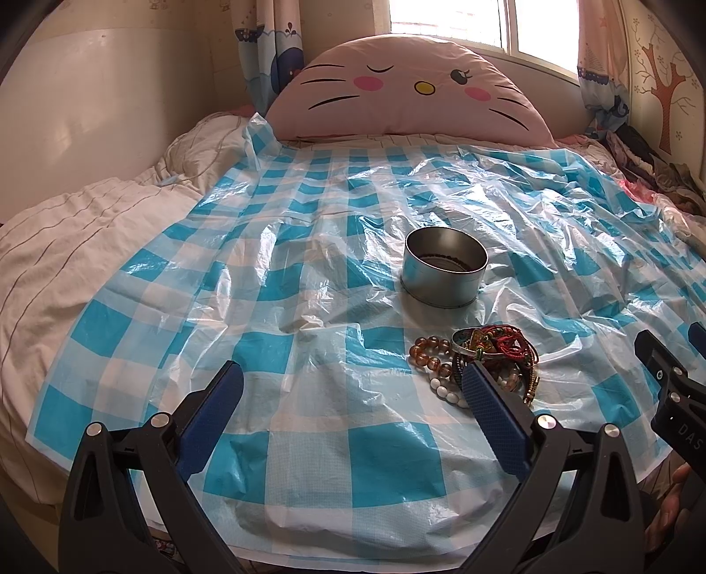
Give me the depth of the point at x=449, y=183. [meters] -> That's 0.550m.
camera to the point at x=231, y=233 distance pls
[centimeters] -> The point at x=231, y=233 sits about 39.8cm away.
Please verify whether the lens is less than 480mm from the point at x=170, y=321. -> yes
